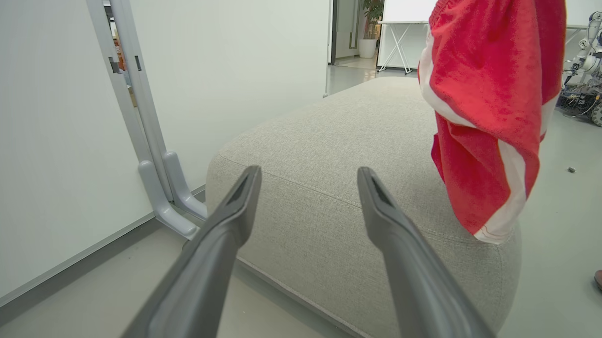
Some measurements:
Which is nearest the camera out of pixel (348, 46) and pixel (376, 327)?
Pixel (376, 327) is nearer.

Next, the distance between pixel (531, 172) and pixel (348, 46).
approx 5073 mm

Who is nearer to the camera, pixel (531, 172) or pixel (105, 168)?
It's pixel (531, 172).

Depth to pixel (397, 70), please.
3468 mm from the camera.

